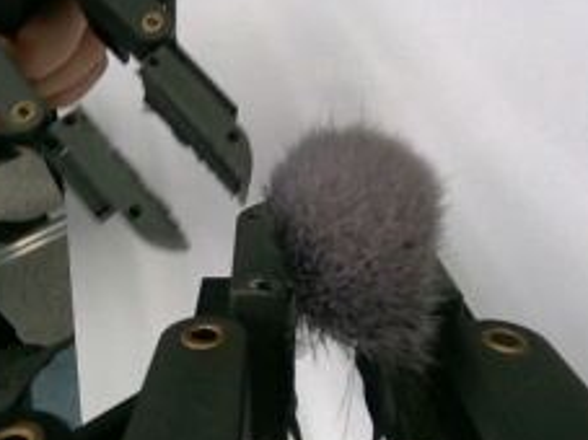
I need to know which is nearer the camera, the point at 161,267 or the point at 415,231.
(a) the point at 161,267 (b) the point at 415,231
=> (b)
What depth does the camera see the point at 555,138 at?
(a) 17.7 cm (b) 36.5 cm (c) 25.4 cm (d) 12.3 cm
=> (c)
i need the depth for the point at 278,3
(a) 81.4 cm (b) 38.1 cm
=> (b)
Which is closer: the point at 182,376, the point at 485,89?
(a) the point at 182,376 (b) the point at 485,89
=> (a)
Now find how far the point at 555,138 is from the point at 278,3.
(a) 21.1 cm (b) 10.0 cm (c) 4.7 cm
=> (a)
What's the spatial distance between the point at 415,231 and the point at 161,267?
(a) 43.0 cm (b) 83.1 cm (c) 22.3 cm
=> (c)
